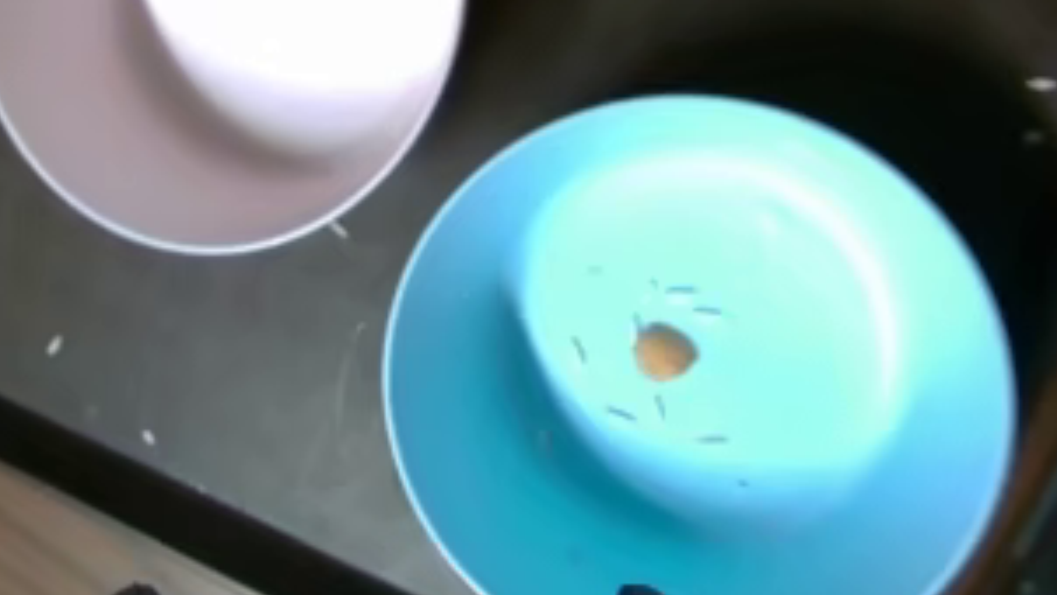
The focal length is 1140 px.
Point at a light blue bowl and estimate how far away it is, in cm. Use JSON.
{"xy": [785, 498], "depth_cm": 26.0}
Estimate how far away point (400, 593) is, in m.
0.302
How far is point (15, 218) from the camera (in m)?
0.324
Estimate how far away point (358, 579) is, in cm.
30.6
